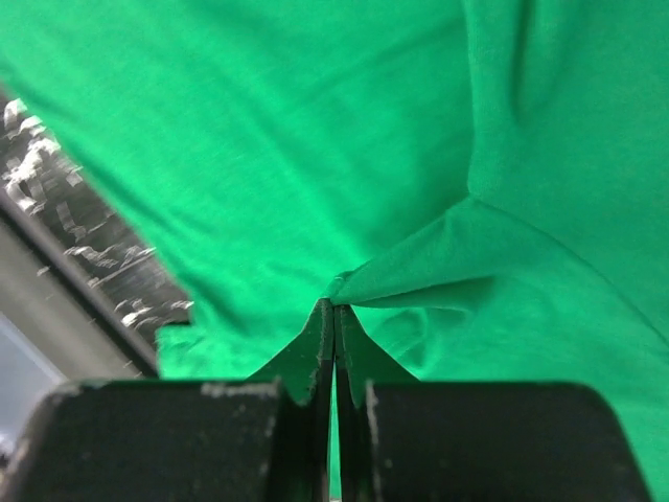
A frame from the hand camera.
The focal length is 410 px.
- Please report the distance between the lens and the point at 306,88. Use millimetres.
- 159 mm
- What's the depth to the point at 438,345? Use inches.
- 7.1 in
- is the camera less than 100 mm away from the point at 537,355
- No
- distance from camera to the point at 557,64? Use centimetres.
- 11.2 cm
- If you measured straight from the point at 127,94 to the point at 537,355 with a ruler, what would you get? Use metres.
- 0.221 m
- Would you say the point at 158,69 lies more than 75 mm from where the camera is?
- Yes
